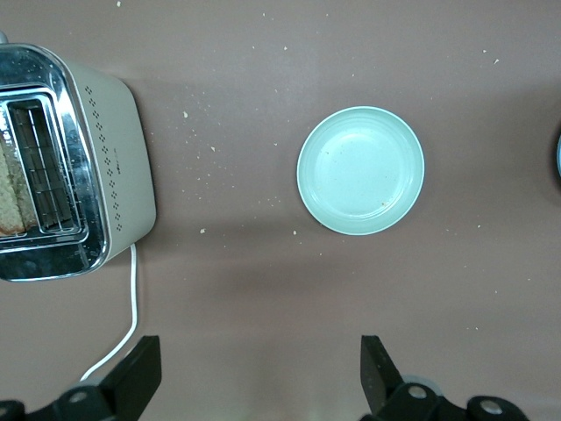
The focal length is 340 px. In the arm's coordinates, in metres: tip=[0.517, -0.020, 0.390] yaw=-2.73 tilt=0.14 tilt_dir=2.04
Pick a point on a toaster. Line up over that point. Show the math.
Toaster: pixel (76, 190)
Going straight down, the gripper lands at: (274, 196)
Gap right in the image ≈ -0.205 m
Gap up in the image ≈ 0.045 m
Image right, in the arm's axes = (cos(yaw), sin(yaw)) = (cos(-2.73), sin(-2.73)) = (-0.916, -0.400)
Image up, in the arm's axes = (-sin(yaw), cos(yaw)) = (0.400, -0.916)
Move = gap right * image right + gap up * image up = -0.205 * (-0.916, -0.400) + 0.045 * (0.400, -0.916) = (0.206, 0.041) m
New position = tip + move = (0.517, -0.020) + (0.206, 0.041) = (0.723, 0.021) m
Distance to move = sqrt(0.206^2 + 0.041^2) = 0.210 m
Lined up already (within 0.02 m)? 0.210 >= 0.02, so no
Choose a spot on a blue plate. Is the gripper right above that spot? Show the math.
Blue plate: pixel (361, 162)
Going straight down, the gripper lands at: (274, 196)
Gap right in the image ≈ 0.139 m
Gap up in the image ≈ 0.052 m
Image right, in the arm's axes = (cos(yaw), sin(yaw)) = (cos(-2.73), sin(-2.73)) = (-0.916, -0.400)
Image up, in the arm's axes = (-sin(yaw), cos(yaw)) = (0.400, -0.916)
Move = gap right * image right + gap up * image up = 0.139 * (-0.916, -0.400) + 0.052 * (0.400, -0.916) = (-0.107, -0.103) m
New position = tip + move = (0.517, -0.020) + (-0.107, -0.103) = (0.410, -0.123) m
Distance to move = sqrt((-0.107)^2 + (-0.103)^2) = 0.149 m
Lined up (within 0.02 m)? 0.149 >= 0.02, so no
